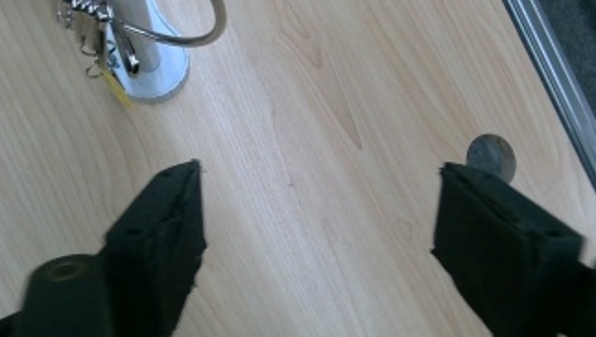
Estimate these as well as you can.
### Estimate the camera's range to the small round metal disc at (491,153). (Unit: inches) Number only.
14.1

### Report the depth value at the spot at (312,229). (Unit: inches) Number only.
12.0

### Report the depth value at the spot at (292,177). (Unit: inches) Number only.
12.0

